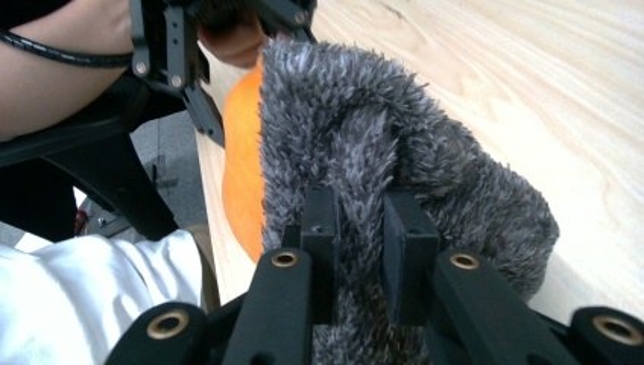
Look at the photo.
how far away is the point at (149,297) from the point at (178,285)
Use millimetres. 27 millimeters
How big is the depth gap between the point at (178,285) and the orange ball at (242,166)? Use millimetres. 171 millimeters
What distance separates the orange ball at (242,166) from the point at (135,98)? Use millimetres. 288 millimeters
